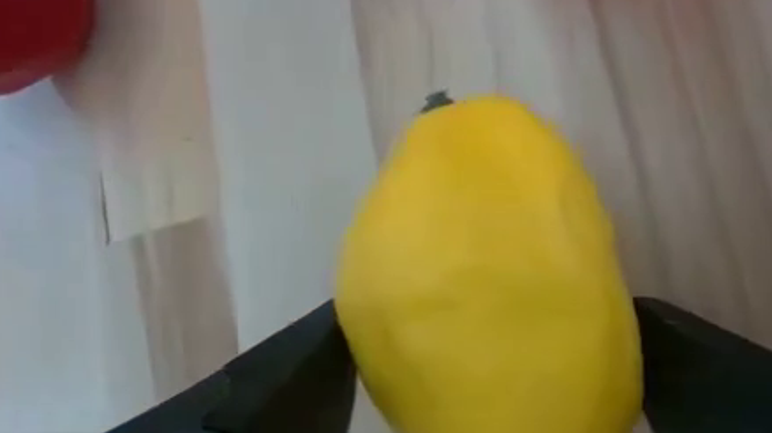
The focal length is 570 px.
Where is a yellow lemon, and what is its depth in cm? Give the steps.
Position in the image: (487, 308)
Edge pixels: (355, 361), (621, 267)
Size in pixels = √((621 - 355)² + (361 - 267)²) = 282 px
Real size ≈ 4.2 cm
Distance = focal length · real size / size in pixels = 570 · 4.2 / 282 = 8.5 cm
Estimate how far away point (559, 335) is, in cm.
7.7
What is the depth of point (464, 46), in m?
0.128
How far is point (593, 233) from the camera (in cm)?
8.1
